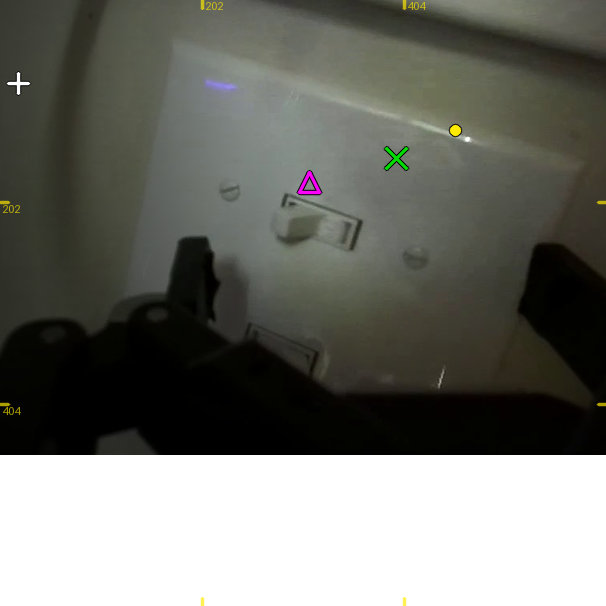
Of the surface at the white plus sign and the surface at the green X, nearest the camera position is the surface at the green X.
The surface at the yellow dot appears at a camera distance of 162 mm.
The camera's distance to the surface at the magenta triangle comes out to 175 mm.
